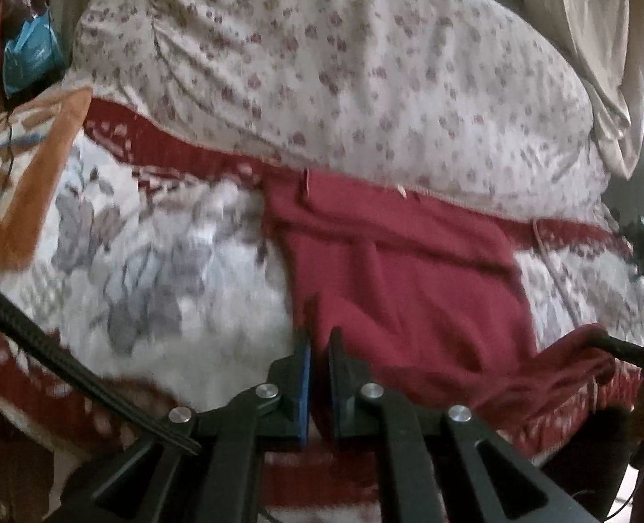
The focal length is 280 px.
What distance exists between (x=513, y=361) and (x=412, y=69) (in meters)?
0.541

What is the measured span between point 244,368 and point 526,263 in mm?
548

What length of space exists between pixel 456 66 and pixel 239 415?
0.678m

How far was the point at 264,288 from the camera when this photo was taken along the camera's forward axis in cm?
27.8

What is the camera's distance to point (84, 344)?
7.57 inches

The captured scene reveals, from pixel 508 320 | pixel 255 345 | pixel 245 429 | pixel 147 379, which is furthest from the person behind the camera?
pixel 508 320

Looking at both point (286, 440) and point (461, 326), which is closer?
point (286, 440)

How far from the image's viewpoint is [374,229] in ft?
1.141

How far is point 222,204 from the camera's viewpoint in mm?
353

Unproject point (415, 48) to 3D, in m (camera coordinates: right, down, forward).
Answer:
(0.192, -0.435, 0.428)

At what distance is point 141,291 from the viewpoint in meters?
0.242

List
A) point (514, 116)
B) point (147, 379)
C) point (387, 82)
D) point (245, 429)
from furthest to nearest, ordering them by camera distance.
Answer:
point (514, 116) → point (387, 82) → point (147, 379) → point (245, 429)

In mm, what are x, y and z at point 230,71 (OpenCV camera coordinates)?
(-174, -363, 427)

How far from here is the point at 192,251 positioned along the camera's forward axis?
0.279 meters

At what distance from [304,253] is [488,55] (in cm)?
62.1

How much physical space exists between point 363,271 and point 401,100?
38.4 cm

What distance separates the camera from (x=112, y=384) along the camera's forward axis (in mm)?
175

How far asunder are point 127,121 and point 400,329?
535mm

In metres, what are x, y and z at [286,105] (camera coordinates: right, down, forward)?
(-0.065, -0.288, 0.459)

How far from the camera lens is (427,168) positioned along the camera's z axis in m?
0.524

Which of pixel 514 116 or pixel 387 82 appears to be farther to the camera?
pixel 514 116

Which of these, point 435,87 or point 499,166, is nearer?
point 435,87

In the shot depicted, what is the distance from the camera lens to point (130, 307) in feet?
0.749
